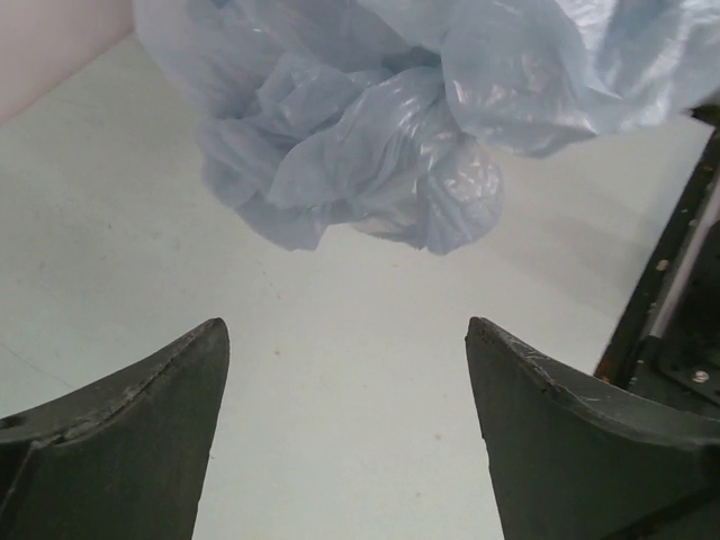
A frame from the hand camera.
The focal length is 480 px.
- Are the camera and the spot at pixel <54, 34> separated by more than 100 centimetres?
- No.
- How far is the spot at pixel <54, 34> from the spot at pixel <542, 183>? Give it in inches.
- About 23.8 inches.
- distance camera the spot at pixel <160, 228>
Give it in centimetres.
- About 51.0 centimetres.
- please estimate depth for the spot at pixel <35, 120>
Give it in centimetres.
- About 57.7 centimetres.
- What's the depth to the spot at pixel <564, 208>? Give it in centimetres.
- About 53.0 centimetres.
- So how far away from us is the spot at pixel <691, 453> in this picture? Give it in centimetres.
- About 5.2 centimetres.
